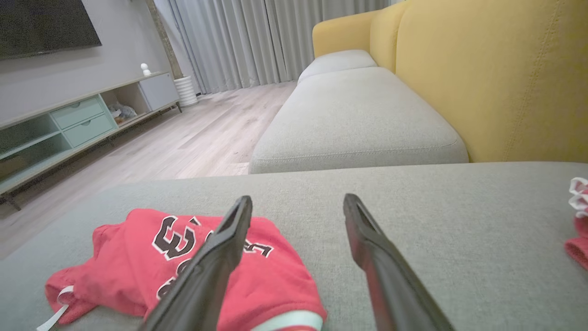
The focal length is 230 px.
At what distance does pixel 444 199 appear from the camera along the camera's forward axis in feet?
0.977

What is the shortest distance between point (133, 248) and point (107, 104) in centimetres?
278.8

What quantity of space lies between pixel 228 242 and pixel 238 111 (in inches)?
99.93

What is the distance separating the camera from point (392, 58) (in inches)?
54.83

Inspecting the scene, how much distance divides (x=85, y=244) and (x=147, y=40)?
11.011 feet

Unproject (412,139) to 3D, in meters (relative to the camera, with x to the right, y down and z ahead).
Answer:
(0.278, -0.105, 0.530)

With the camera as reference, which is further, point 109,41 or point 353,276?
point 109,41

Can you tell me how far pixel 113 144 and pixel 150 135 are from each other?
1.241ft

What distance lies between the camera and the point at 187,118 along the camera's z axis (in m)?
2.565

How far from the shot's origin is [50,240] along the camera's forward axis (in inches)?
15.35

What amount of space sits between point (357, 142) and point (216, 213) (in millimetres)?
375

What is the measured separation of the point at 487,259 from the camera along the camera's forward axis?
0.215 meters

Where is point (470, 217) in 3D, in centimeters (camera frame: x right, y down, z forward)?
(20.8, 3.9, 26.3)

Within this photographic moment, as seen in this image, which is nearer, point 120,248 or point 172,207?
point 120,248

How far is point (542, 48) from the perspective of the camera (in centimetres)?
34.7

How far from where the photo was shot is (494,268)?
0.207 m

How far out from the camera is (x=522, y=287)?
189 mm

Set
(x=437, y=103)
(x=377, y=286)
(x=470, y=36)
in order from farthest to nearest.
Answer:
(x=437, y=103) → (x=470, y=36) → (x=377, y=286)

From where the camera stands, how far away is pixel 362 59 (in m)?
1.709

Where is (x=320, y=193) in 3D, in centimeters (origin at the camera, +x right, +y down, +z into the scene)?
(4.0, 1.4, 35.3)

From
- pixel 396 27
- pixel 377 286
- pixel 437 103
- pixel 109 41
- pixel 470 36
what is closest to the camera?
pixel 377 286

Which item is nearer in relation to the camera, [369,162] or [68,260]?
[68,260]

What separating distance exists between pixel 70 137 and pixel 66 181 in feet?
1.120
